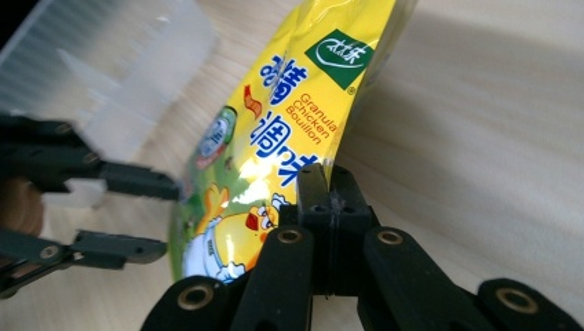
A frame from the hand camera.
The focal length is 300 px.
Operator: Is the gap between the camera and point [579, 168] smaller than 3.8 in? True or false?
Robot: false
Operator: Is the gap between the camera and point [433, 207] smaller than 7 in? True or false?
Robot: true
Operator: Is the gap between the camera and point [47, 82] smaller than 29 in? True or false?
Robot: true
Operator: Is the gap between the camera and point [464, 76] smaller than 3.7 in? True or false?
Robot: false
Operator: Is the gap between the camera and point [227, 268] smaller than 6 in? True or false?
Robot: true
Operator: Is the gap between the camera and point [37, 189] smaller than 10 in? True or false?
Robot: true
